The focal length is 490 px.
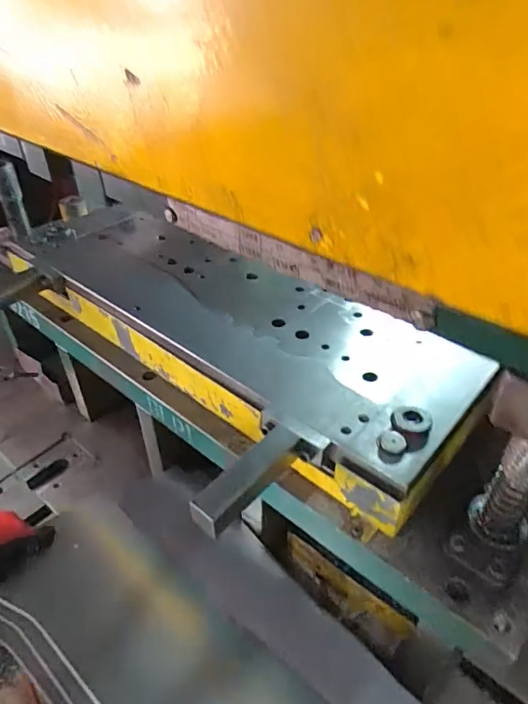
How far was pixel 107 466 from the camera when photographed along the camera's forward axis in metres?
0.820

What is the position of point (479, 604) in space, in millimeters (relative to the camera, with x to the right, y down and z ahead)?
(195, 229, 441)

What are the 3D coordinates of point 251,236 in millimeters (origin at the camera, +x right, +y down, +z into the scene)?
(-6, -52, 218)

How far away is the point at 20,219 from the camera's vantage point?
846 mm

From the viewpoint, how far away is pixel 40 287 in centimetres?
74.7

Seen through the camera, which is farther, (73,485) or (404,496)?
(73,485)

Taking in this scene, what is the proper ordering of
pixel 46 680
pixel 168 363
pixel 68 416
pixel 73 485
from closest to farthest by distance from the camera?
pixel 46 680, pixel 168 363, pixel 73 485, pixel 68 416

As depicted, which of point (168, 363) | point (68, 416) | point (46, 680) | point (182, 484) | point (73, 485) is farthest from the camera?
point (68, 416)

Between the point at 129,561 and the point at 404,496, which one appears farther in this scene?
the point at 129,561

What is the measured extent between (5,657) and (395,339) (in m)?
0.532

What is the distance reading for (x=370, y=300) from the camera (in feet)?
0.637

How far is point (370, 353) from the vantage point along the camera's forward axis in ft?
2.007

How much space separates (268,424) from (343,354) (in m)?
0.149

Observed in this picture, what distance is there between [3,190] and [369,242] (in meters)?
0.868

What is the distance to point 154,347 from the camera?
64.2 cm

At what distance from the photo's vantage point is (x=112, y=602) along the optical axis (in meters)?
0.676

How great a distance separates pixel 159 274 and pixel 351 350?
0.327 meters

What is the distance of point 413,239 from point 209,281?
2.087 ft

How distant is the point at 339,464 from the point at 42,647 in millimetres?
341

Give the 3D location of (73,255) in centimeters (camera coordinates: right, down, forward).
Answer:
(-31.0, -15.8, 79.5)

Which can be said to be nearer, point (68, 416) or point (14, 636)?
point (14, 636)

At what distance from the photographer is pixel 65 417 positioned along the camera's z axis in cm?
89.1

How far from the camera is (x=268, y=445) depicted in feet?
1.569
